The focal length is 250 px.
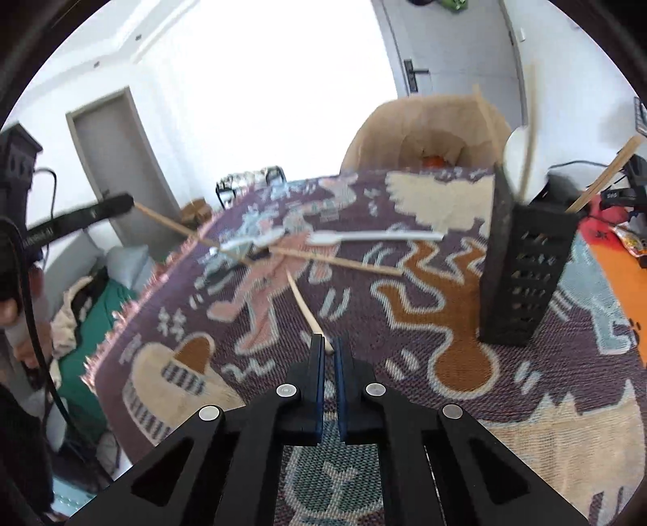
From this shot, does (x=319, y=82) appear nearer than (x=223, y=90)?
Yes

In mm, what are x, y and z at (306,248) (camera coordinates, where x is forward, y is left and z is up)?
(334, 28, 40)

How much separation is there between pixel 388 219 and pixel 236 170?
2162 mm

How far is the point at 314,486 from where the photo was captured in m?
0.12

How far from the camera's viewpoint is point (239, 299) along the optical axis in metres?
0.29

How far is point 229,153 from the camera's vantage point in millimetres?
1945

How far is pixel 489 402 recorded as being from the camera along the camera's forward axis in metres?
0.13

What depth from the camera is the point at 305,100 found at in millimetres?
1450

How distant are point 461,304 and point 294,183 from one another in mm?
505

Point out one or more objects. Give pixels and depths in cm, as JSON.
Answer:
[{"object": "black slotted utensil holder", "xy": [521, 271], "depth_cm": 11.6}, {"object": "white plastic fork", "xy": [375, 237], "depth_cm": 31.3}]

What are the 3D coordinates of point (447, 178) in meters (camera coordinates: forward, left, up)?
(0.409, -0.229, 0.191)

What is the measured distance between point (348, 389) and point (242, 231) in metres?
0.41

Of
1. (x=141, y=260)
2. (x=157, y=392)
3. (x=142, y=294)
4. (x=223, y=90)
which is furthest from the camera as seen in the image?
(x=223, y=90)

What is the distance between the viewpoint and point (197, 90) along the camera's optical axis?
4.978 feet

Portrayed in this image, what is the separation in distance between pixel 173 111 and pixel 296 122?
4.617 ft

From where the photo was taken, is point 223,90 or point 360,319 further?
point 223,90

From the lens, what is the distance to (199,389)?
0.658 feet

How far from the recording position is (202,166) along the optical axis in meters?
2.12
